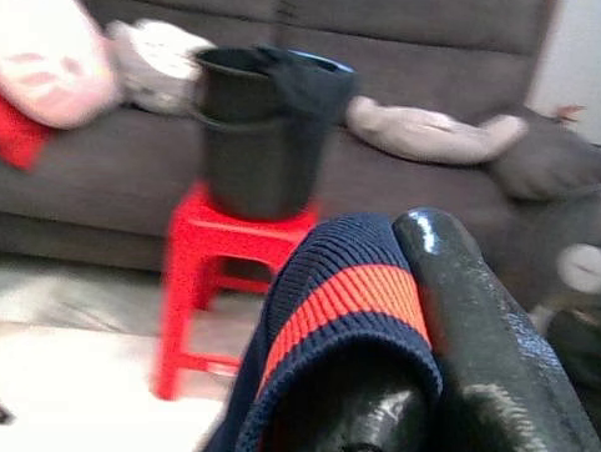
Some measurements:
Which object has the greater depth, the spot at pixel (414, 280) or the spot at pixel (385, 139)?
the spot at pixel (385, 139)
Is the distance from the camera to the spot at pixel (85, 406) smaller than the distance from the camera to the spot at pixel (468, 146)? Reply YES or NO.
YES
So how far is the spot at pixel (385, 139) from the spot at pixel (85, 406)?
961 mm
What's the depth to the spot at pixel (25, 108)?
1163 mm
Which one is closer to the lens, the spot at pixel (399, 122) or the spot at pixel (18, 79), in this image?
the spot at pixel (18, 79)
